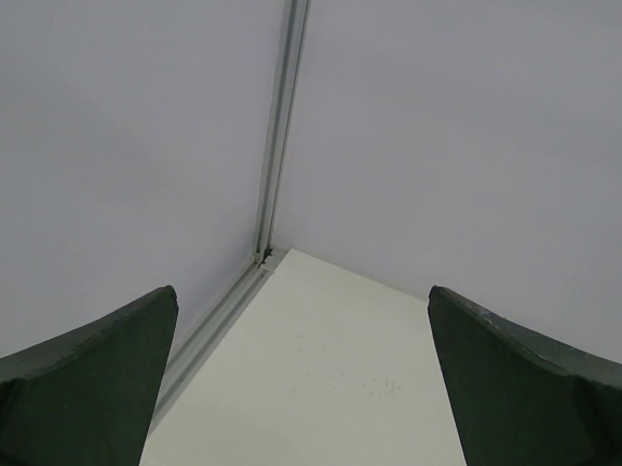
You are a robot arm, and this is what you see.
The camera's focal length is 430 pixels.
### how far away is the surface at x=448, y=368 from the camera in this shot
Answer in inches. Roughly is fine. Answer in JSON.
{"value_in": 5}

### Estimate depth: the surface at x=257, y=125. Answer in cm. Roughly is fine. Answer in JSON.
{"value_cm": 69}

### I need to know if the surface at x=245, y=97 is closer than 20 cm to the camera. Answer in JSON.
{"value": false}

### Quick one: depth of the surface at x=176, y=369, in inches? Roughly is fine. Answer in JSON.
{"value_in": 25}

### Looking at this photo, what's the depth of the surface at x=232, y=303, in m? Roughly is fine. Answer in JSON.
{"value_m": 0.77}

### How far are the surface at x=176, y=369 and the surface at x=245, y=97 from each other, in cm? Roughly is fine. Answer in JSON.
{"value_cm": 42}

